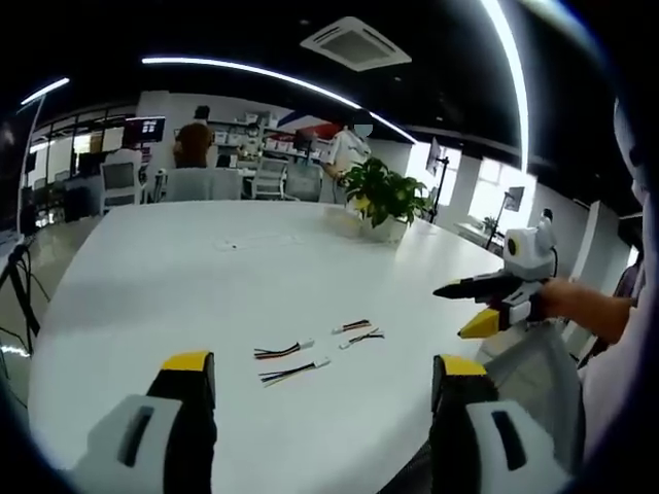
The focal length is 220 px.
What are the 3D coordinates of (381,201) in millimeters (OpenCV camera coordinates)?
(201, -202, 777)

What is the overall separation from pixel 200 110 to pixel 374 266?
2.637m

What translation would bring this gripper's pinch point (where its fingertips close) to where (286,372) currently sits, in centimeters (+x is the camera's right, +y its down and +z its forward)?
(-5.1, 10.2, 12.9)

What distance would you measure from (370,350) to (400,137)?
654.1 cm

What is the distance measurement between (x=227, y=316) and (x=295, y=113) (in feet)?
20.309

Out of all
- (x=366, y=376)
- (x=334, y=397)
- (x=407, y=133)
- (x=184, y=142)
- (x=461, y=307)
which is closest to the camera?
(x=334, y=397)

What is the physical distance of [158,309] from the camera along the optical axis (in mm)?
276

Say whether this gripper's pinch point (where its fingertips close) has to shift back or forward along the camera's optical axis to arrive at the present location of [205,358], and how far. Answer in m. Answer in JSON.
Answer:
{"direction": "back", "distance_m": 0.040}

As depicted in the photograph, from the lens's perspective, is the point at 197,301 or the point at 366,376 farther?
the point at 197,301

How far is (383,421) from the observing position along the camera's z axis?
0.203m

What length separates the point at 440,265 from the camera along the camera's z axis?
795 mm

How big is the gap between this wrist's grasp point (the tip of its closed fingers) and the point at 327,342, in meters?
0.216

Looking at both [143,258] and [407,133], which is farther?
[407,133]

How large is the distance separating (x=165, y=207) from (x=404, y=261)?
3.328 feet

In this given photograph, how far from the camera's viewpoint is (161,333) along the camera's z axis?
236 millimetres

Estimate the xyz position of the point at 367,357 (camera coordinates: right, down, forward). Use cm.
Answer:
(6.1, 15.7, 30.6)

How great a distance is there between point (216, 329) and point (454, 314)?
0.521 m

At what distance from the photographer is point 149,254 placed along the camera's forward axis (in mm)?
407

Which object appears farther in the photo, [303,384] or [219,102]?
[219,102]

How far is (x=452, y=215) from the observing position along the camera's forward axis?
4792mm

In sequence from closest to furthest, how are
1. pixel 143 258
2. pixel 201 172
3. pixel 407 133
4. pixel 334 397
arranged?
pixel 334 397, pixel 143 258, pixel 201 172, pixel 407 133

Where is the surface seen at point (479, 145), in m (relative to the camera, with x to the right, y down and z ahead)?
(3.803, -2.753, 3.947)

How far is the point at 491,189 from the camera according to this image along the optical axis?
3.948 metres

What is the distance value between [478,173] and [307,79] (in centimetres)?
459.5

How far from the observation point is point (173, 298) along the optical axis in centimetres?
31.1

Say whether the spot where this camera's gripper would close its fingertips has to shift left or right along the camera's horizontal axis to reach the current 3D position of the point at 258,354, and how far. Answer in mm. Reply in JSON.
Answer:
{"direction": "left", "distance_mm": 92}

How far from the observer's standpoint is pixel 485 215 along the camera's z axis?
4.135 meters
